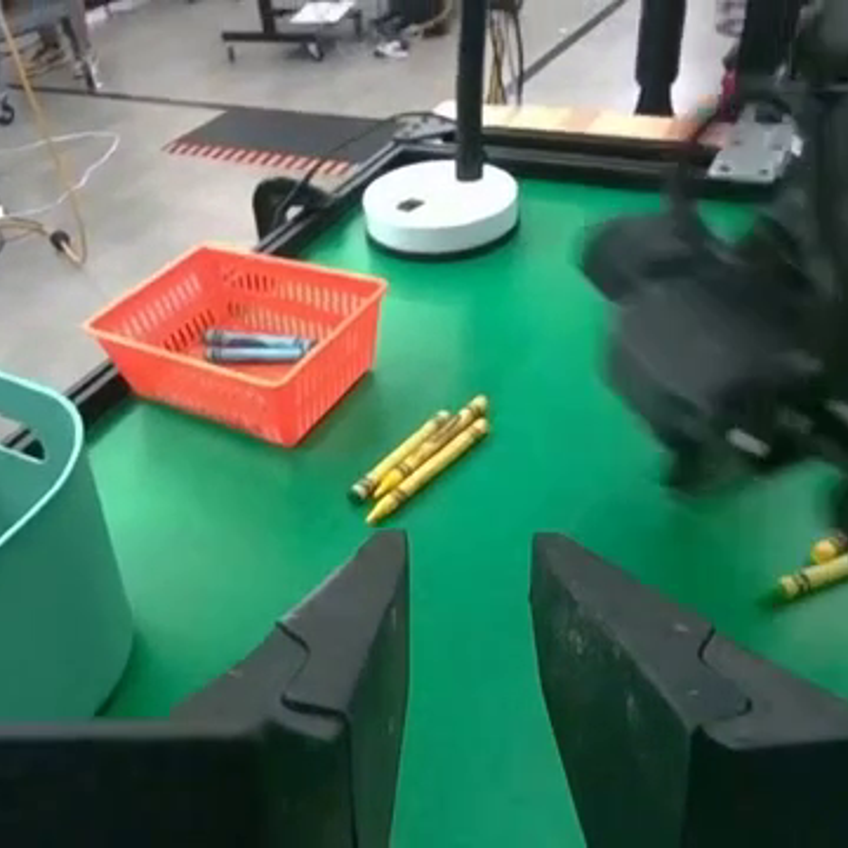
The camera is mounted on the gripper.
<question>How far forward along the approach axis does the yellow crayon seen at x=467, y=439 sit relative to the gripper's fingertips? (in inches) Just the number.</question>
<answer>11.5</answer>
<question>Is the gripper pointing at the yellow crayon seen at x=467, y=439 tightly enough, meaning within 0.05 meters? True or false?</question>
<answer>False.</answer>
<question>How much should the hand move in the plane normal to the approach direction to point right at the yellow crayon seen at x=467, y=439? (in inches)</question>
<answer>0.9 to the right, 3.6 down</answer>
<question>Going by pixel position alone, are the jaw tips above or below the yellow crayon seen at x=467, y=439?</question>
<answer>Below.</answer>
